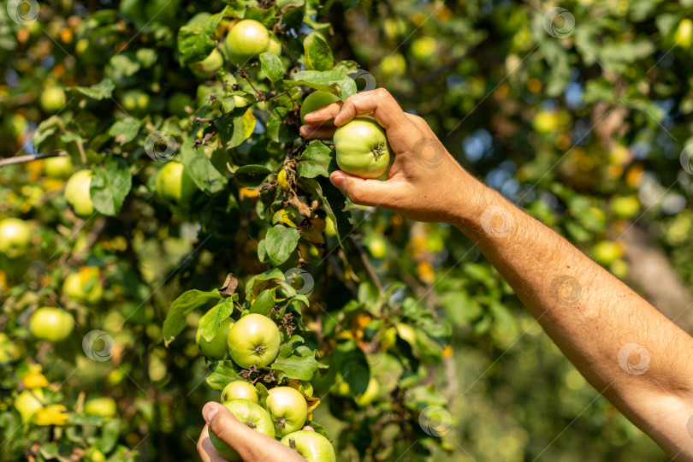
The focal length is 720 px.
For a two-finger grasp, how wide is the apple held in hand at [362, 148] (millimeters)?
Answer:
The estimated width of the apple held in hand at [362, 148] is 62mm.
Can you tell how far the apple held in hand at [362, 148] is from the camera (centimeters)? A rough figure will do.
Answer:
From where the picture was taken, the apple held in hand at [362, 148] is about 72cm away.
